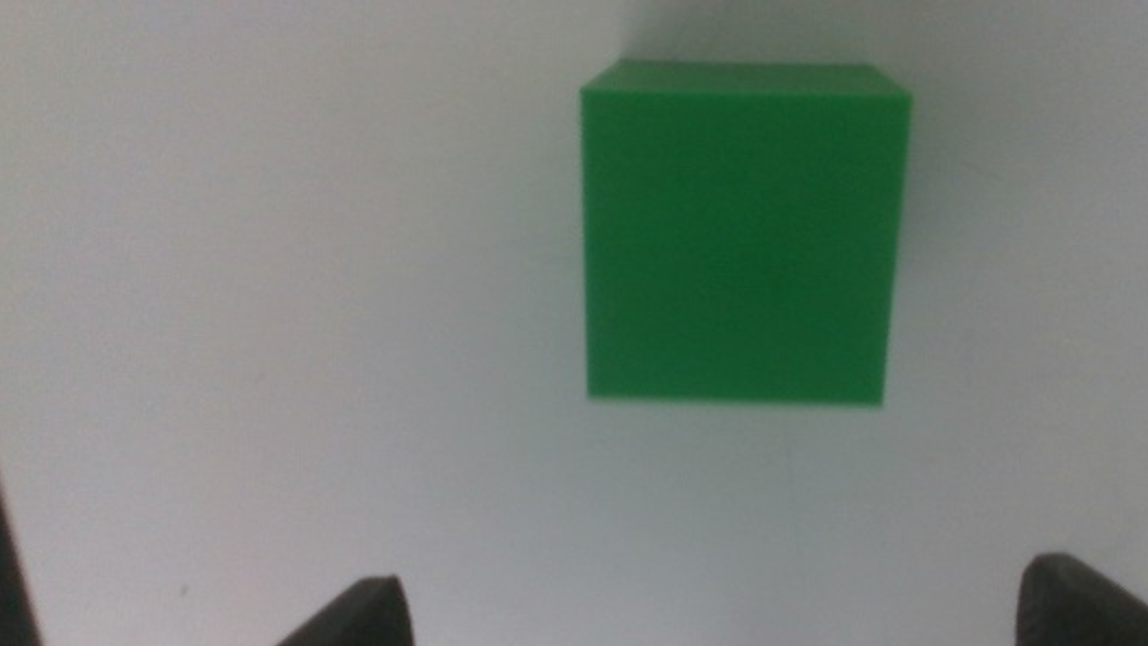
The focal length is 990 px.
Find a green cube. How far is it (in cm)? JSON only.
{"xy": [743, 236], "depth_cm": 14.8}
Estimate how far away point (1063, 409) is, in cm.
21.4
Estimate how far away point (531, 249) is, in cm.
20.5
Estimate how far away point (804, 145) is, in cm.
14.3
